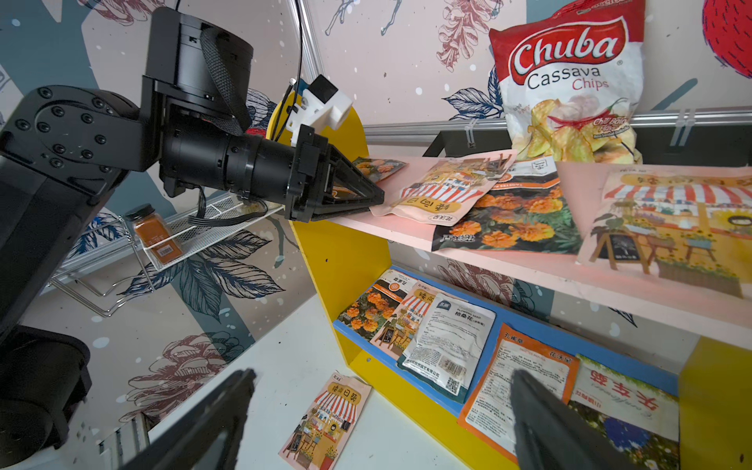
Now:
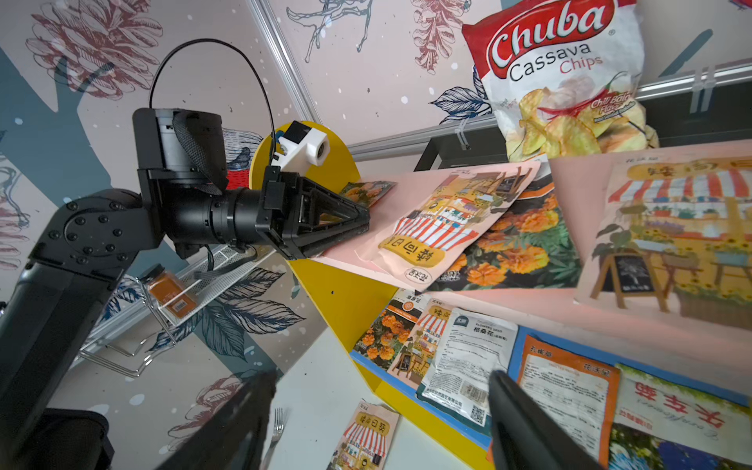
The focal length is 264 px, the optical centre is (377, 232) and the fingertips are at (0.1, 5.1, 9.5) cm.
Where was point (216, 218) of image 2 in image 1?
[232, 164]
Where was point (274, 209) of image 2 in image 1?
[308, 175]
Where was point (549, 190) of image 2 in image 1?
[554, 183]
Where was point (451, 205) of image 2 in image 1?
[453, 177]
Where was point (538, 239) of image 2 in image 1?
[545, 218]
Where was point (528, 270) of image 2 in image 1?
[536, 239]
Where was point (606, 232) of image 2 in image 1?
[602, 218]
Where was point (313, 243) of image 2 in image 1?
[328, 213]
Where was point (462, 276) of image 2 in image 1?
[477, 239]
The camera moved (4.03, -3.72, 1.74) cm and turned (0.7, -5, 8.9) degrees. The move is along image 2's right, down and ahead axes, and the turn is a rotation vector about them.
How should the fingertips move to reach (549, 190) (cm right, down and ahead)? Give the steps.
In image 1: (554, 183)
Lens distortion: small
With the camera's turn undone = (554, 183) rotated by (-0.7, 5, -8.9) degrees = (578, 153)
Shift in y = 153 - 190 = -37 px
Pixels from centre = 153 - 232 = -79 px
Depth = (focal length * move down - pixels from centre * move ahead) / shift = (264 * (-3.72) - (-79) * 1.74) / (-37) = (-982.08 - (-137.46)) / (-37) = -844.62 / (-37) = 22.8 cm
Right of the camera ≈ 14.8 cm
Down from the camera ≈ -3.4 cm
From the fingertips = (right, down, depth) - fingertips = (14.8, -3.4, 22.8) - (0.1, 5.1, 9.5) = (14.7, -8.5, 13.3) cm
Between the fingers? no
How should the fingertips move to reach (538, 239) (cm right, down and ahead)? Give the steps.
In image 1: (545, 218)
Lens distortion: small
With the camera's turn undone = (545, 218) rotated by (-0.7, 5, -8.9) degrees = (575, 191)
Shift in y = 191 - 239 = -48 px
Pixels from centre = 191 - 232 = -41 px
Depth = (focal length * move down - pixels from centre * move ahead) / shift = (264 * (-3.72) - (-41) * 1.74) / (-48) = (-982.08 - (-71.34)) / (-48) = -910.74 / (-48) = 19.0 cm
Right of the camera = (x - centre x) * depth / focal length = (538 - 377) * 19.0 / 264 = 11.6 cm
Down from the camera = (y - centre y) * depth / focal length = (239 - 232) * 19.0 / 264 = 0.5 cm
From the fingertips = (right, down, depth) - fingertips = (11.6, 0.5, 19.0) - (0.1, 5.1, 9.5) = (11.5, -4.6, 9.5) cm
Between the fingers? no
